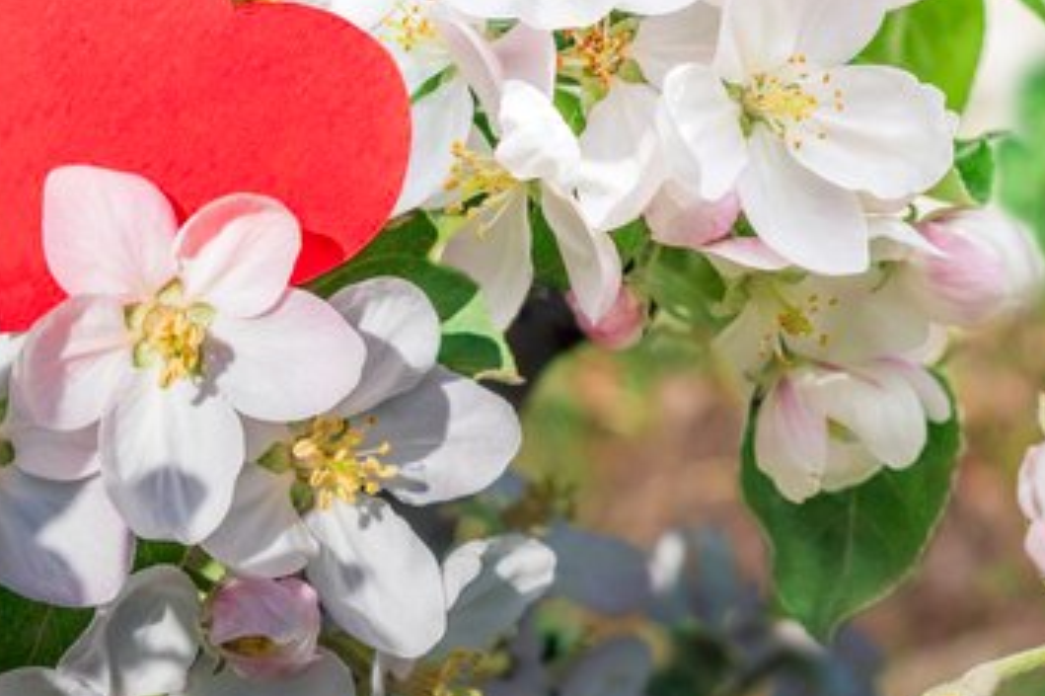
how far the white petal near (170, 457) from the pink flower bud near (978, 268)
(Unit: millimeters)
104 mm
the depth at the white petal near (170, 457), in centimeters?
37.9 cm
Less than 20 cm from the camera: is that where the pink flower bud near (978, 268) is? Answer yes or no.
no
